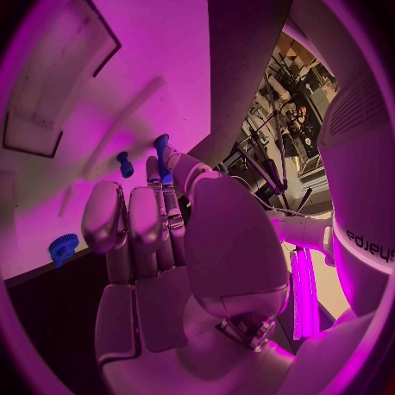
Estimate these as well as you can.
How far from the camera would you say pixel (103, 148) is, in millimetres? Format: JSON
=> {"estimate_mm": 82}
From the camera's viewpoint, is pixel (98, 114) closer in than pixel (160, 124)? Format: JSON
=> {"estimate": true}
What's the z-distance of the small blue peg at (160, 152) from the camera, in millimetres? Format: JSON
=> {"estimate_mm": 124}
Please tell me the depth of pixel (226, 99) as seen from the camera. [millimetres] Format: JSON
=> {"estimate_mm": 171}
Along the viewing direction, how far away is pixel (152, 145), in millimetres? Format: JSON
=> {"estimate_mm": 136}
